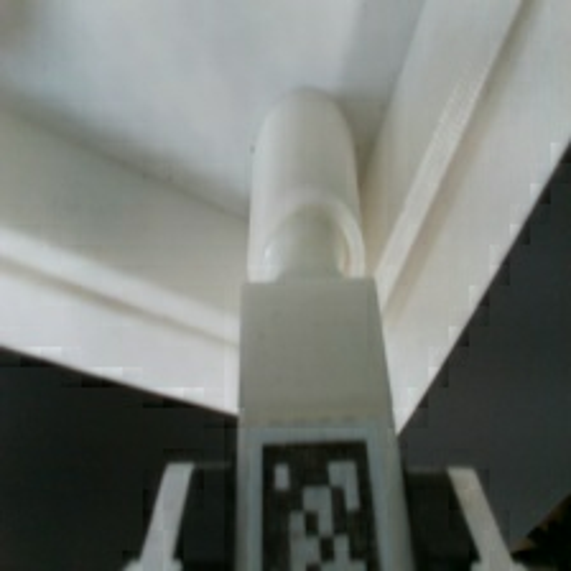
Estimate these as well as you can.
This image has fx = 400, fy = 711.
| nearer item, point x=511, y=253 vs point x=485, y=426 | point x=511, y=253 |
| point x=6, y=416 camera range (m) | 0.189 |
| point x=251, y=29 distance to camera (m) | 0.108 |
| point x=131, y=212 camera range (m) | 0.125 |
| point x=238, y=75 range from camera (m) | 0.113 |
| point x=72, y=184 observed depth (m) | 0.121 |
